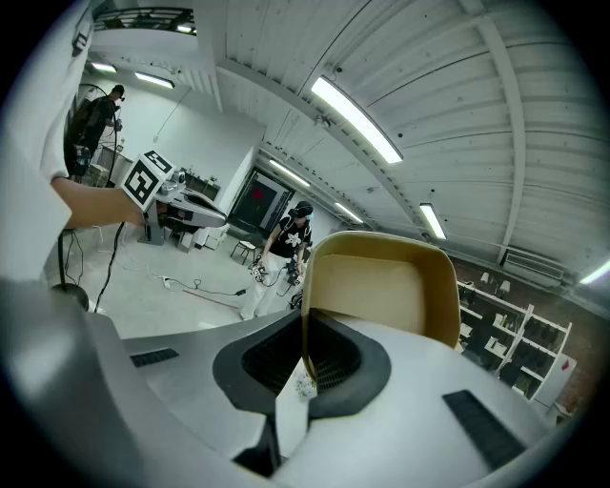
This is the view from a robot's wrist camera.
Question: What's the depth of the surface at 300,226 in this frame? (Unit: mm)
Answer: 1502 mm

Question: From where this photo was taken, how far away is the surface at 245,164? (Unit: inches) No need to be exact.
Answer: 121 in

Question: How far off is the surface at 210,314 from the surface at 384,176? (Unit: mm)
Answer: 3479 mm

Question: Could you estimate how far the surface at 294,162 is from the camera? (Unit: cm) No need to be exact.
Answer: 373 cm

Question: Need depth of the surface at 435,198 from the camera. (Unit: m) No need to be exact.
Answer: 2.07 m

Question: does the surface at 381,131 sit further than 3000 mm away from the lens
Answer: No

